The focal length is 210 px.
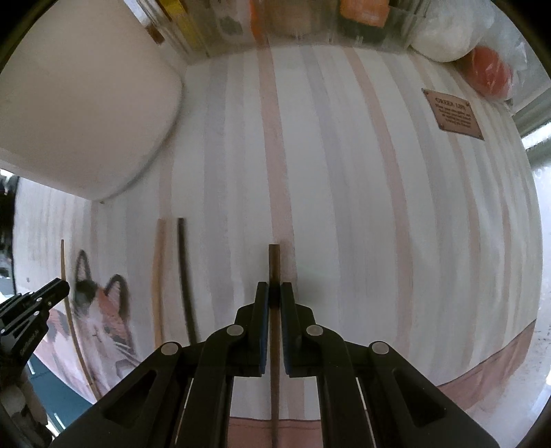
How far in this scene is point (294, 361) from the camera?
0.06 m

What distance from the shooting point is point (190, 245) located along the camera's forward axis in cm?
13.1

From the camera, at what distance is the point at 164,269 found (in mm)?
133

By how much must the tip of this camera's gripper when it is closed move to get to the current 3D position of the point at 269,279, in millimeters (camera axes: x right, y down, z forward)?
(-5, -10, -6)

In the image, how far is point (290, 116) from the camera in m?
0.13

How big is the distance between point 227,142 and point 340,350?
132mm

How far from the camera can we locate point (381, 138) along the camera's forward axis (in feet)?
0.40

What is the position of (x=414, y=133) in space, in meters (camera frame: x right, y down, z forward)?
(0.100, -0.073, 0.118)

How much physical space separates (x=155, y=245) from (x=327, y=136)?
0.14m

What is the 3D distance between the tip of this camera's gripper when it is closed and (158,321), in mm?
92

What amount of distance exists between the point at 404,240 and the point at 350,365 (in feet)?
0.31

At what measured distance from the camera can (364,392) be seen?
0.05m

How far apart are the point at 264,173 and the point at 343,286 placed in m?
0.08

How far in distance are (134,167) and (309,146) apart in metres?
0.13

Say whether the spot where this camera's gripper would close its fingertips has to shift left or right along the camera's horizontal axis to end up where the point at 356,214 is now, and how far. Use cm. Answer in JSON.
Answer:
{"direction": "right", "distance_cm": 4.8}

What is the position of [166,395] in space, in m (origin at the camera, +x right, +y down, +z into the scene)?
(-0.030, 0.045, 0.041)

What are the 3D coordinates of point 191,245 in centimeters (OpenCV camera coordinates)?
(-5.4, 0.7, 13.1)

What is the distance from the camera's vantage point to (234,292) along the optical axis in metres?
0.13

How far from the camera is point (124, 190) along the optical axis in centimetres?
13.7

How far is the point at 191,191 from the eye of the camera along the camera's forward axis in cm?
13.1

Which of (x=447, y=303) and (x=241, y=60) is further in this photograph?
(x=241, y=60)

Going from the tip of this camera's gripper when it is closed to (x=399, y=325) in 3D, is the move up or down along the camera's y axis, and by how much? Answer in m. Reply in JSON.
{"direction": "down", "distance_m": 0.025}
